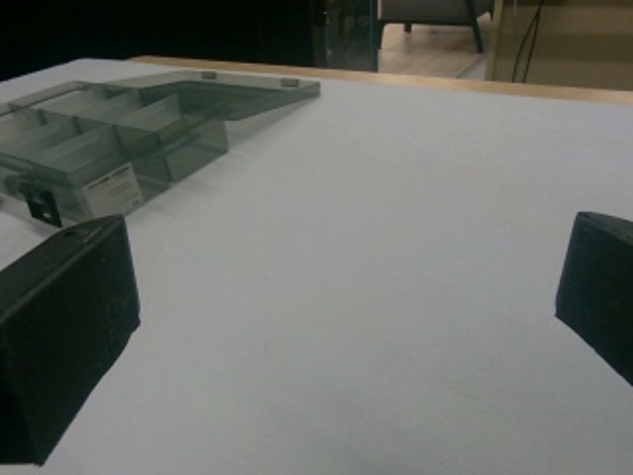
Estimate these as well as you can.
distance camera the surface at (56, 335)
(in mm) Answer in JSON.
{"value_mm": 64}
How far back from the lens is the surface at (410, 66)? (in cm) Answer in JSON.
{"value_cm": 285.1}
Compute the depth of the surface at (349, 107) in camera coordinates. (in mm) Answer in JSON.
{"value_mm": 403}
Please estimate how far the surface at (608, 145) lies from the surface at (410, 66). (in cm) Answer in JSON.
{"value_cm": 280.4}
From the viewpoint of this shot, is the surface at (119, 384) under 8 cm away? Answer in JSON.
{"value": false}
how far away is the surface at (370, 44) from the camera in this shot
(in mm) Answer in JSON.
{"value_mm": 2010}
